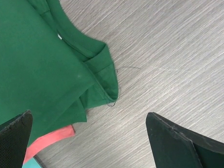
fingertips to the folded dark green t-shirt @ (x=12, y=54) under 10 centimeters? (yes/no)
no
